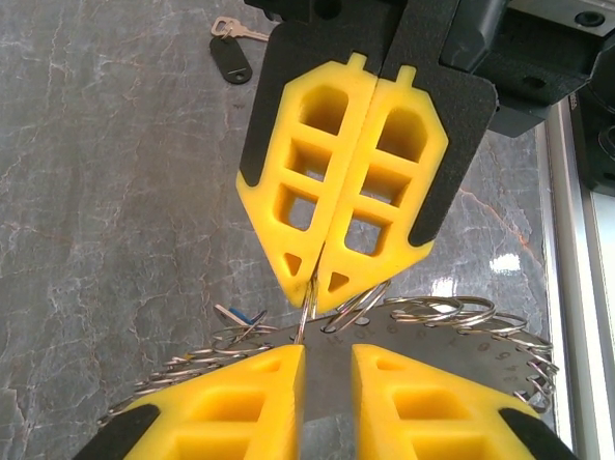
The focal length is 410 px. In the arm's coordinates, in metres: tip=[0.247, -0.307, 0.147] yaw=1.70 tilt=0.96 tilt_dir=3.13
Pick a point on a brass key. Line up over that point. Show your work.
Brass key: at (227, 27)
Going straight down, the gripper lands at: (312, 376)
Offset right in the picture ~ -0.057 m
Offset up in the picture ~ 0.271 m
Picture right, in the arm's axes = (cos(yaw), sin(yaw)) = (cos(1.70), sin(1.70)) = (-0.129, 0.992)
Picture up, in the arm's axes = (-sin(yaw), cos(yaw)) = (-0.992, -0.129)
Move = offset right * picture right + offset up * picture up = -0.057 * (-0.129, 0.992) + 0.271 * (-0.992, -0.129) = (-0.261, -0.092) m
New position = tip + move = (0.247, -0.307) + (-0.261, -0.092) = (-0.014, -0.399) m
Distance to move = sqrt((-0.261)**2 + (-0.092)**2) = 0.277 m
Lined up to begin with (within 0.02 m)? 0.277 >= 0.02, so no
